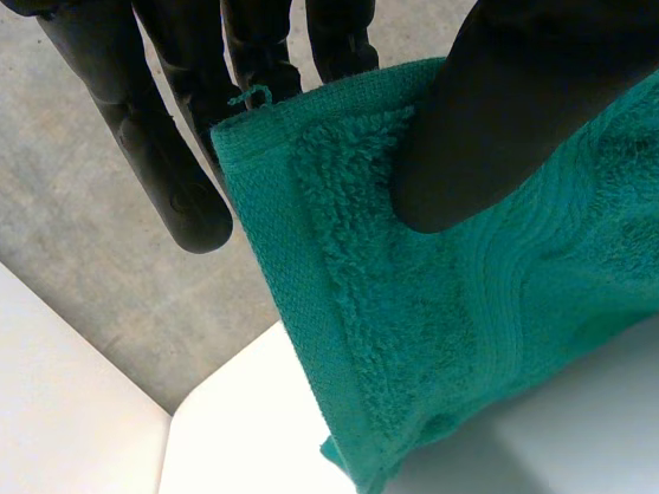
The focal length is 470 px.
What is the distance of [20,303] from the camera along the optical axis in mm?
584

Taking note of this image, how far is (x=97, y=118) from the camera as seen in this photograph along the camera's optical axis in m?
0.595

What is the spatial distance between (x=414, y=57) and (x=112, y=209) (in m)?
0.475

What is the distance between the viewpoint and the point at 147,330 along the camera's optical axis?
682 millimetres

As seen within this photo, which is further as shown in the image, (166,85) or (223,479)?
(166,85)

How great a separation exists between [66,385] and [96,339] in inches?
4.95

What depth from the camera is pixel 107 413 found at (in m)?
0.579

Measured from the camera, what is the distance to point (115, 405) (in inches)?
23.79

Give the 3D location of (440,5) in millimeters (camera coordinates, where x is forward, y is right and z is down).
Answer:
(653, 157, -342)

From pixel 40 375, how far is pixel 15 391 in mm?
46

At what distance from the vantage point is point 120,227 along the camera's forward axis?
2.090 ft

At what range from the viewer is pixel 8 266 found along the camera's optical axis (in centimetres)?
61.8

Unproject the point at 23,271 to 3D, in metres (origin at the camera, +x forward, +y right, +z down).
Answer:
(0.624, -0.419, 0.033)

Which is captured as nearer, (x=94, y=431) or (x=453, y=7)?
(x=94, y=431)

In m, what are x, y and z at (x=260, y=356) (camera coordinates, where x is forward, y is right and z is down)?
(0.661, -0.098, 0.156)

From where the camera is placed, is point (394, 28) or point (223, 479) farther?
point (394, 28)

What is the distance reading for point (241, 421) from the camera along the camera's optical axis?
554 millimetres

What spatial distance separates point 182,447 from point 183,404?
0.108 metres

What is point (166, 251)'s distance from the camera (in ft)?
2.160

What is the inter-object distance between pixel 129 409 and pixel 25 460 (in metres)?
0.192

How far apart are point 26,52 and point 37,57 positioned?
0.040 ft
